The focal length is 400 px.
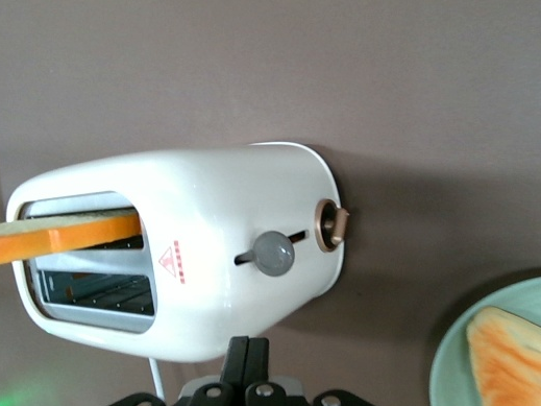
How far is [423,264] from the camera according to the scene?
11.94 inches

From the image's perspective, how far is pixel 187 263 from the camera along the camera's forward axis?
0.692ft

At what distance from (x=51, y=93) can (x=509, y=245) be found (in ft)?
1.832

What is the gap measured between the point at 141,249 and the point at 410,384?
0.240 metres

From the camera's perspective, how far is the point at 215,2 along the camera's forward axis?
38.0 cm

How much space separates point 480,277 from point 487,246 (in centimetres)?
2.3

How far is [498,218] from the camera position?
27.2 cm

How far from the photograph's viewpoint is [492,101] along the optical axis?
267 millimetres

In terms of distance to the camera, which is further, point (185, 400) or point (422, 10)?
point (422, 10)

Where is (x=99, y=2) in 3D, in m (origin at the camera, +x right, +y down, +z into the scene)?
(-0.195, -0.228, 0.467)

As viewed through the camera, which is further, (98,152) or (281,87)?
(98,152)

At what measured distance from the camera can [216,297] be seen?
0.694ft

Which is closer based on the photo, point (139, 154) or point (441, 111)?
point (139, 154)

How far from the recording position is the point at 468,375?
0.921ft

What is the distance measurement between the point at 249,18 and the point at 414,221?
22.7 centimetres

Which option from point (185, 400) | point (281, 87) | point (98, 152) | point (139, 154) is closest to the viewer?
point (185, 400)

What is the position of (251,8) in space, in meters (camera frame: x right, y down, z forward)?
(-0.016, -0.171, 0.360)

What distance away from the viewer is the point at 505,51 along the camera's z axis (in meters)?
0.260

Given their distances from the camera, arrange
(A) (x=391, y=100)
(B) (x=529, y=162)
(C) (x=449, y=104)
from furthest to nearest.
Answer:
(A) (x=391, y=100)
(C) (x=449, y=104)
(B) (x=529, y=162)

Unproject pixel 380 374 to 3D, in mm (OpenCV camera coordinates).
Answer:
(94, 145, 332)

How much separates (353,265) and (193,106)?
223 mm

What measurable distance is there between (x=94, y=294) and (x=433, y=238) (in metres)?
0.260

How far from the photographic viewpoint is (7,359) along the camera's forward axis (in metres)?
0.725
